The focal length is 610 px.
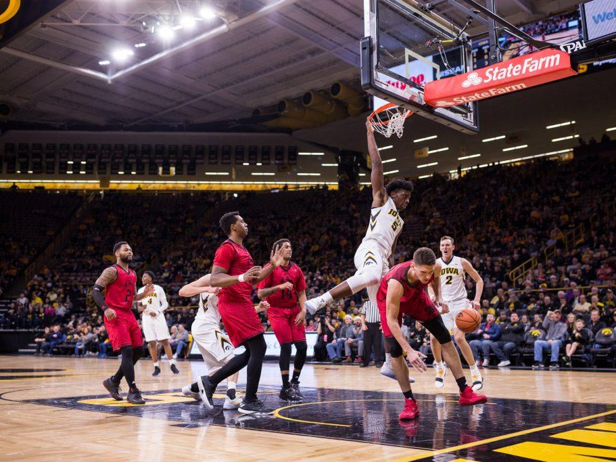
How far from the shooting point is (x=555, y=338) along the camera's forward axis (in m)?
13.6

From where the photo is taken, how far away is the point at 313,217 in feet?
101

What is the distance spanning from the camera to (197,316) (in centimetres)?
752

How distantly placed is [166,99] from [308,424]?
24.2 meters

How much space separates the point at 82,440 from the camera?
15.5 feet

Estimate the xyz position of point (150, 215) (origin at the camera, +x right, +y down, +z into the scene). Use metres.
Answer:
(-8.72, -0.86, 33.90)

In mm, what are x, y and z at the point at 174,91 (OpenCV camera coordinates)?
(-5795, -6033, 26498)

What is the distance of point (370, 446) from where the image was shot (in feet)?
14.5

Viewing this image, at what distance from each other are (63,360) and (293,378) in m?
13.2

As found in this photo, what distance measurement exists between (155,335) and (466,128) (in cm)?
749

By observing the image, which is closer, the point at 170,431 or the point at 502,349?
the point at 170,431

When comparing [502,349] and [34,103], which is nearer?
[502,349]

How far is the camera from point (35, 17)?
15103 millimetres

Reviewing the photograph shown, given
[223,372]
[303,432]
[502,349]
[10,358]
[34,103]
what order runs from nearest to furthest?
[303,432] → [223,372] → [502,349] → [10,358] → [34,103]

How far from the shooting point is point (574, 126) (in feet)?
88.3

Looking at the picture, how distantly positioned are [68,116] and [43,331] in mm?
11594

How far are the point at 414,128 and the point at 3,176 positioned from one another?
23.3 m

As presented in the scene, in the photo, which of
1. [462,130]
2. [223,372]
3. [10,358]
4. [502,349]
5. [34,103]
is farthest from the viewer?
[34,103]

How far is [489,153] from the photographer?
30.7 meters

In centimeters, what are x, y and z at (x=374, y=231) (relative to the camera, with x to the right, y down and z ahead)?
(75, 1, 686)

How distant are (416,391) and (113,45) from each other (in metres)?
17.6

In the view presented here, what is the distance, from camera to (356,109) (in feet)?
79.6

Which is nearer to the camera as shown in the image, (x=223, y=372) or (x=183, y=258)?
(x=223, y=372)
